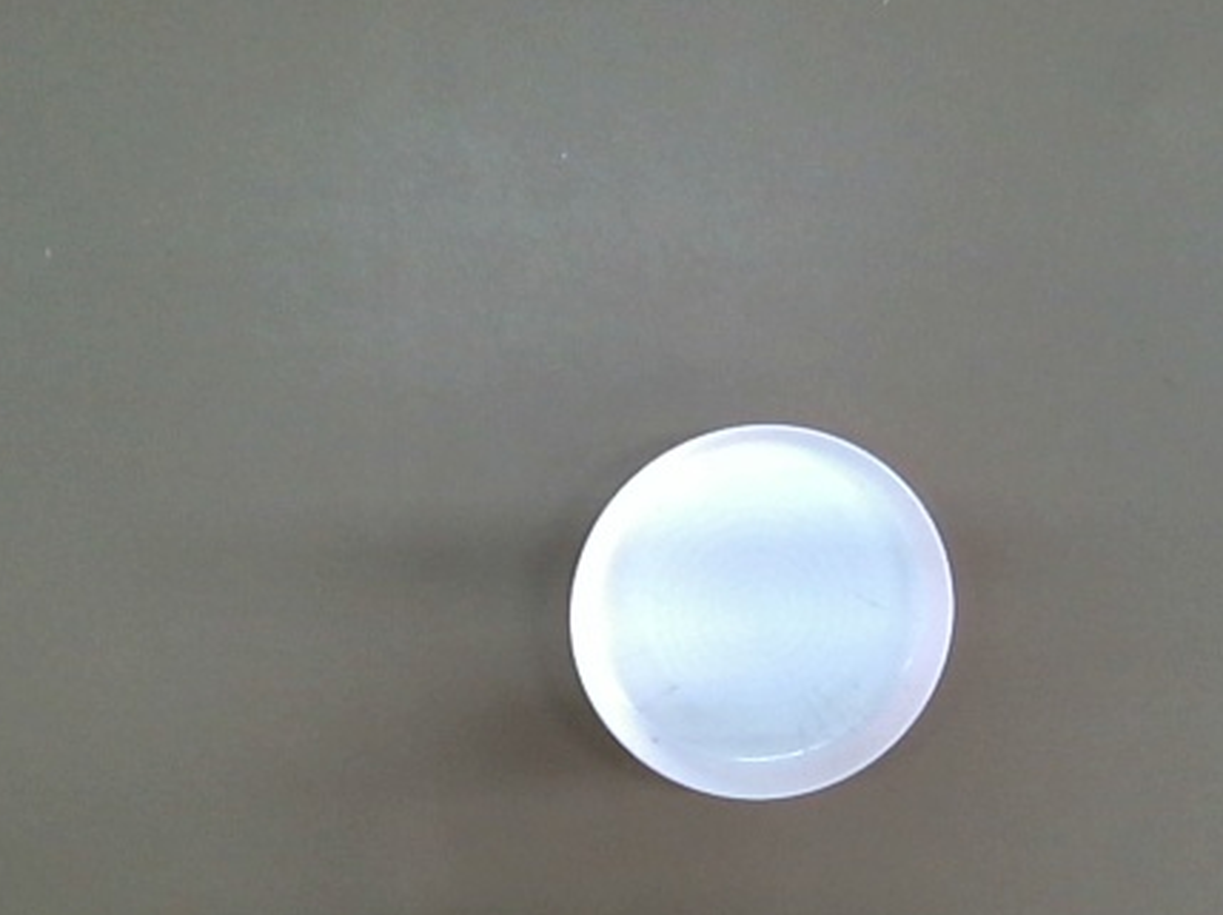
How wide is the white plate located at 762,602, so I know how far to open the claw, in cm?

18.6cm

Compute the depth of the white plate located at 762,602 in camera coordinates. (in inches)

21.6in

